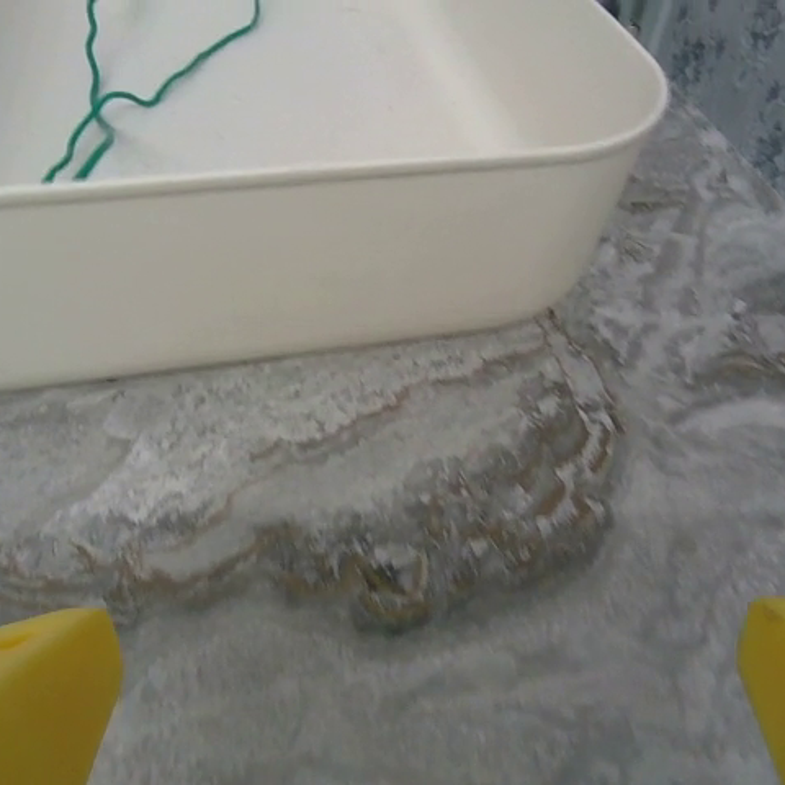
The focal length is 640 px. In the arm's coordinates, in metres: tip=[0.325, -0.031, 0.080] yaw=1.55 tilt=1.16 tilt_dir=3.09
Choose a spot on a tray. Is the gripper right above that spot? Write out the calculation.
Tray: at (273, 262)
Spot straight below the gripper: (411, 743)
Gap right in the image ≈ -0.038 m
Gap up in the image ≈ 0.100 m
Image right, in the arm's axes = (cos(yaw), sin(yaw)) = (cos(1.55), sin(1.55)) = (0.021, 1.000)
Image up, in the arm's axes = (-sin(yaw), cos(yaw)) = (-1.000, 0.021)
Move = gap right × image right + gap up × image up = -0.038 × (0.021, 1.000) + 0.100 × (-1.000, 0.021) = (-0.101, -0.036) m
New position = tip + move = (0.325, -0.031) + (-0.101, -0.036) = (0.224, -0.067) m
Length of the move = √((-0.101)² + (-0.036)²) = 0.107 m
Lined up (within 0.02 m)? 0.107 ≥ 0.02, so no
